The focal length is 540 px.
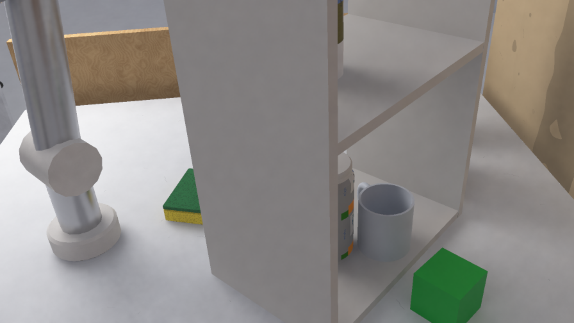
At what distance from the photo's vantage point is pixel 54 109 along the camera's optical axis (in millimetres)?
671

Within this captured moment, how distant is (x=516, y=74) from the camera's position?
1.100m

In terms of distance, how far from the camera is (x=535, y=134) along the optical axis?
1044 millimetres

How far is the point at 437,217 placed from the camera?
790 millimetres

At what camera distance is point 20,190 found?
929 mm

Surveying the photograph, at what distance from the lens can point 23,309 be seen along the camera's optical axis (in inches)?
27.49

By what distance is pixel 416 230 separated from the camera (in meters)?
0.769

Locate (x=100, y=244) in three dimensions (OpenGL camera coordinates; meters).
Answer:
(-0.264, -0.117, -0.767)

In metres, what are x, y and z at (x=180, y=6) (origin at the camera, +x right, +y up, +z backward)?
(-0.102, 0.149, -0.519)

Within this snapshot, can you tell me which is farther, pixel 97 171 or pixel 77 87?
pixel 77 87

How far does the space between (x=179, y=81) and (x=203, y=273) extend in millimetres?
285

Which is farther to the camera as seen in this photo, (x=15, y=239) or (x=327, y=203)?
(x=15, y=239)

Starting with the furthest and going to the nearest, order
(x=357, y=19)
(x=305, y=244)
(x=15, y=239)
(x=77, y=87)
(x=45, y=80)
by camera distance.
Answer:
(x=77, y=87), (x=15, y=239), (x=357, y=19), (x=45, y=80), (x=305, y=244)

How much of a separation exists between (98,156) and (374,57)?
384 millimetres

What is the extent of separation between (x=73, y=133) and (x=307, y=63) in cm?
39.7

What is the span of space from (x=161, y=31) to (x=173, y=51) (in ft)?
2.129

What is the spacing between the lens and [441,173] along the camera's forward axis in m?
0.791
